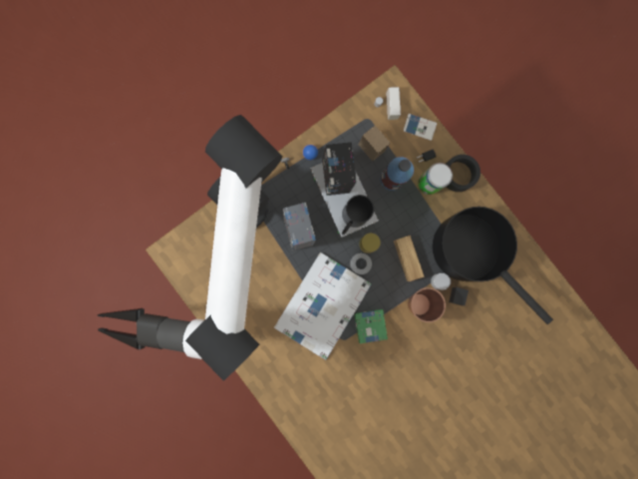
**Could you check which is nearer to the camera, the spot at pixel (262, 424) or the cup at (427, 304)? Answer in a sentence.**
It's the cup at (427, 304).

**Say the depth of the card at (420, 127). Tell me briefly.**
1.66 metres.

**I'd like the distance from the camera to the box at (371, 326). Tell me briefly.**
About 1.57 metres from the camera.

**From the camera's point of view, which is nearer: the spot at pixel (535, 234) or the spot at pixel (376, 158)? Tell me briefly.**
The spot at pixel (376, 158), I think.

**please estimate depth for the spot at pixel (208, 344)
Tell me briefly.**
1.13 metres from the camera.

**Which is the more distant of the spot at pixel (326, 110) and the spot at pixel (442, 284)? Answer in a sentence.**
That's the spot at pixel (326, 110).

